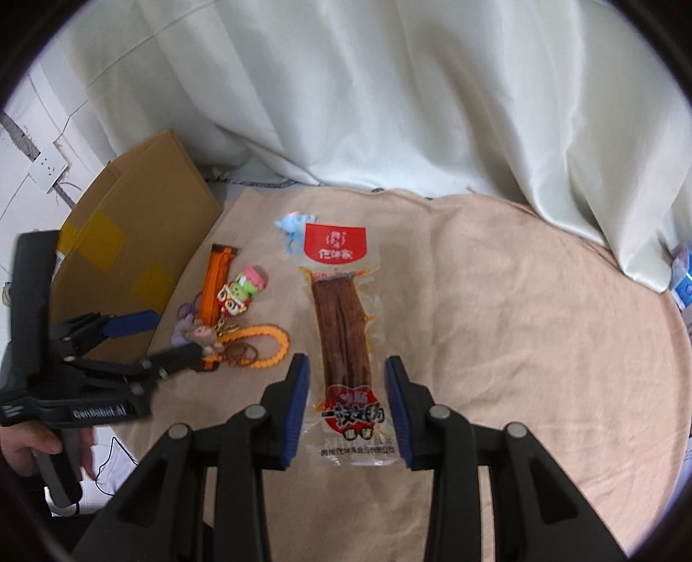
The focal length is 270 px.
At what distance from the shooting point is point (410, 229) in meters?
0.276

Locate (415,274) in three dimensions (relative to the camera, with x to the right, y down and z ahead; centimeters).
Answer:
(6.7, -2.0, 24.8)

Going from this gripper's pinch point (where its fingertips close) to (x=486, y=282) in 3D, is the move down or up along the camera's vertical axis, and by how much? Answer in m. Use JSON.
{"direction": "up", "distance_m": 0.049}

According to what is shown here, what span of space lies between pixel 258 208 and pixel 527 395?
380 millimetres

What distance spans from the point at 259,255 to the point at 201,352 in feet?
0.439

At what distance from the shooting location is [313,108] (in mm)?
253

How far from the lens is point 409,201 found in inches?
11.43

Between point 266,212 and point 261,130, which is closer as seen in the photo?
point 261,130

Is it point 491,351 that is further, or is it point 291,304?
point 291,304

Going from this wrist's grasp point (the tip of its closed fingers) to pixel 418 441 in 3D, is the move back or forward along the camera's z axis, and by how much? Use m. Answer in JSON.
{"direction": "back", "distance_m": 0.063}

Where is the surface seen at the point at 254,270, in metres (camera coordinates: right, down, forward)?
(-0.095, -0.026, 0.264)

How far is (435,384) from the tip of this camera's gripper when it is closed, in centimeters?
10.3

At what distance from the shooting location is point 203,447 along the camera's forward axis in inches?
2.45

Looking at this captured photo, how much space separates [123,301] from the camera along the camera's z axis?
232mm

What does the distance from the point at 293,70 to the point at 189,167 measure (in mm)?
183

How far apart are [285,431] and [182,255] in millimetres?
326

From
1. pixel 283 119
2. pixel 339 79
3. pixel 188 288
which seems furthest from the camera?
pixel 188 288

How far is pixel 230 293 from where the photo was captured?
0.255m

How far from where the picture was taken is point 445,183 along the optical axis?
1.003 ft

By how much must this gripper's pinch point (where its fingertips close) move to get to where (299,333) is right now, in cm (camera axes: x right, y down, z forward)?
(-4.4, -0.2, 11.5)

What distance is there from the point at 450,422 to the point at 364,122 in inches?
12.60

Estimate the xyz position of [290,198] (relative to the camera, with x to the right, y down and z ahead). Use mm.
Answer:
(-75, -132, 342)

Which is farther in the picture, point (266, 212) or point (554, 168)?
point (266, 212)

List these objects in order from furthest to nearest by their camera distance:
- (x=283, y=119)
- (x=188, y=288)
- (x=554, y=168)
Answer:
(x=188, y=288)
(x=283, y=119)
(x=554, y=168)

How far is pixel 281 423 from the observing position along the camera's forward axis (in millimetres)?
73

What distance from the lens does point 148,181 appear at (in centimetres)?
22.8

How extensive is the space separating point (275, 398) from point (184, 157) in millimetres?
339
